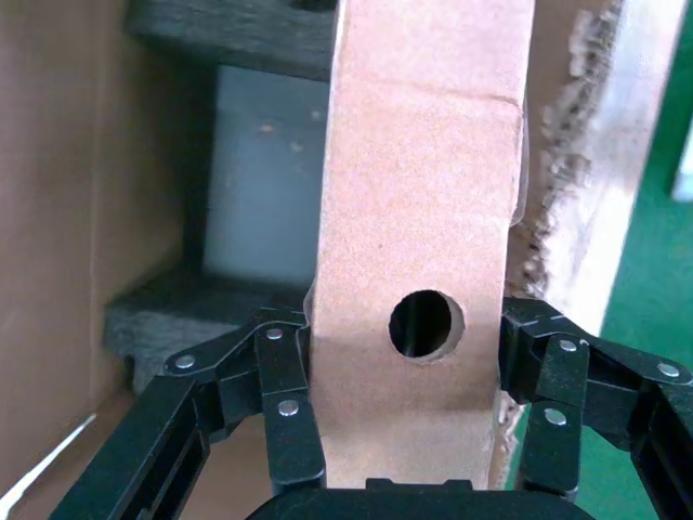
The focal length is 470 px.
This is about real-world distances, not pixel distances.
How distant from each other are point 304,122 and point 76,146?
19.6 cm

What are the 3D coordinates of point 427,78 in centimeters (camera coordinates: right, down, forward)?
(2.1, -4.6, 11.9)

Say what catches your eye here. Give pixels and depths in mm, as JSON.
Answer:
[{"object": "cardboard box", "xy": [415, 272], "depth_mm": 123}]

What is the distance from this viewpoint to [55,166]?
0.30 metres

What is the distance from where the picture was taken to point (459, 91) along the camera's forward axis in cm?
12.0

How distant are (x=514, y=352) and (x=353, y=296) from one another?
0.05 m

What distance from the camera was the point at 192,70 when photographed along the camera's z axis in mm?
438

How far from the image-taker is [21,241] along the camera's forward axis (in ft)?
0.92

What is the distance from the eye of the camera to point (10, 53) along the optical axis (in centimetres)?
24.8

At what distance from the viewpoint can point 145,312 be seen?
1.268 ft

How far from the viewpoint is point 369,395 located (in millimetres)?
125

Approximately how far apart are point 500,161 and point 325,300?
5.8 centimetres

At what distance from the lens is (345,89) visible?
11.8cm

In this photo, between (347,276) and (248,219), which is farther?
(248,219)

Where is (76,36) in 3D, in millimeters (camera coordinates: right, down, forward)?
(-163, -135, 292)

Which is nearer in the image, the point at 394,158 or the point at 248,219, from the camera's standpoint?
the point at 394,158

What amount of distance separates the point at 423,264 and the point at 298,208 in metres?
0.36

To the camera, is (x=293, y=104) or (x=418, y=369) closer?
(x=418, y=369)
